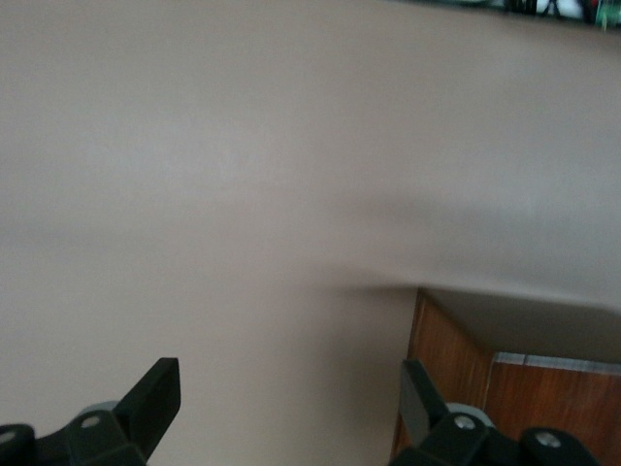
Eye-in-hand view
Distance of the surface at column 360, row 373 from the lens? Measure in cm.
Around 52.4cm.
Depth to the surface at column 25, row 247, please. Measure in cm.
Around 50.0cm.
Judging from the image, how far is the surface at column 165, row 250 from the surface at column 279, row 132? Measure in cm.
Around 21.8cm.
